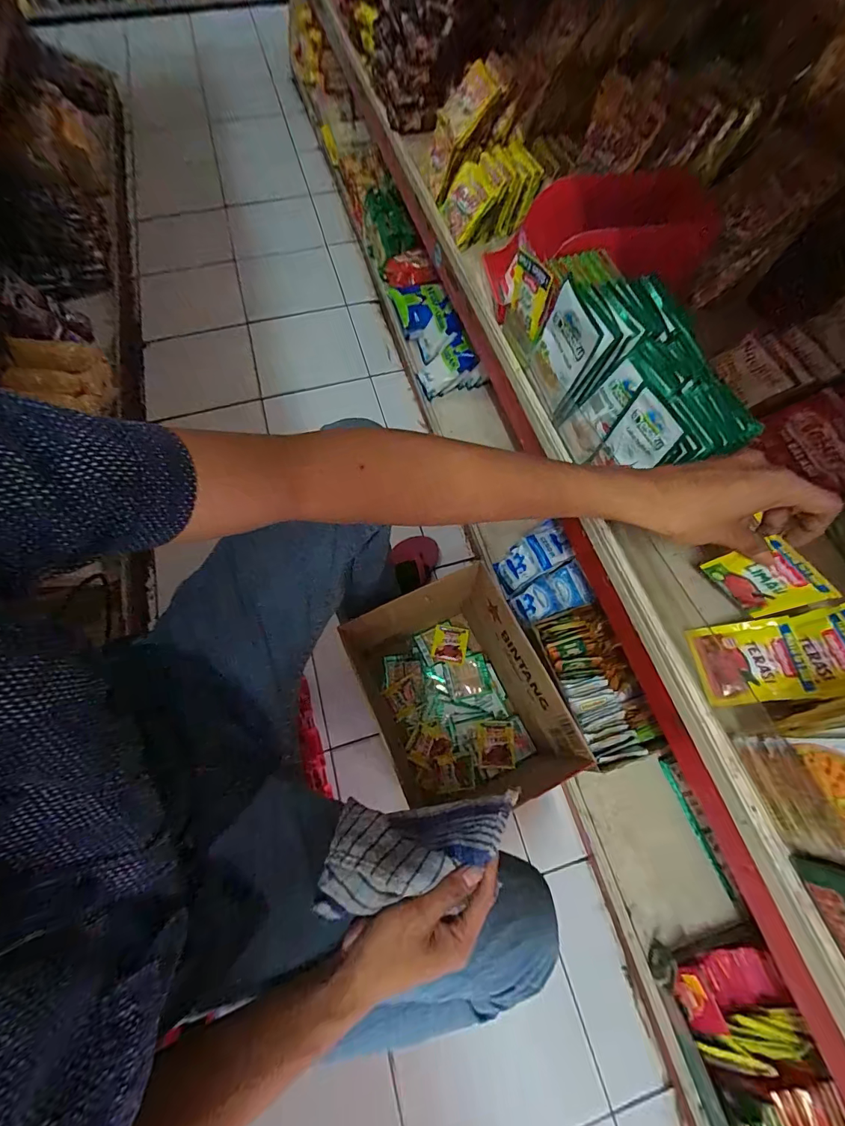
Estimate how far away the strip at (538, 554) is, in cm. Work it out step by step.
Endpoints: (497, 579), (566, 535)
Real span ≈ 16.4 cm
Apparent span = √((566 − 497)² + (579 − 535)²) = 82 px
Focal length ≈ 420 px
Distance = focal length × real span / apparent span = 420 × 16.4 / 82 = 84.0 cm
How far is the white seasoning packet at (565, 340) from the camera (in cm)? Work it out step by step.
Endpoints: (566, 280), (552, 417)
Real span ≈ 15.0 cm
Apparent span = √((566 − 552)² + (417 − 280)²) = 138 px
Distance = focal length × real span / apparent span = 420 × 15.0 / 138 = 45.7 cm
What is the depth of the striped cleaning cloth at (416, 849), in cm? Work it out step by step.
Endpoints: (314, 909), (517, 793)
Real span ≈ 22.8 cm
Apparent span = √((517 − 314)² + (909 − 793)²) = 234 px
Distance = focal length × real span / apparent span = 420 × 22.8 / 234 = 40.9 cm
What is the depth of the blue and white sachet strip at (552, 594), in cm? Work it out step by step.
Endpoints: (516, 616), (586, 579)
Real span ≈ 15.1 cm
Apparent span = √((586 − 516)² + (616 − 579)²) = 79 px
Distance = focal length × real span / apparent span = 420 × 15.1 / 79 = 80.3 cm
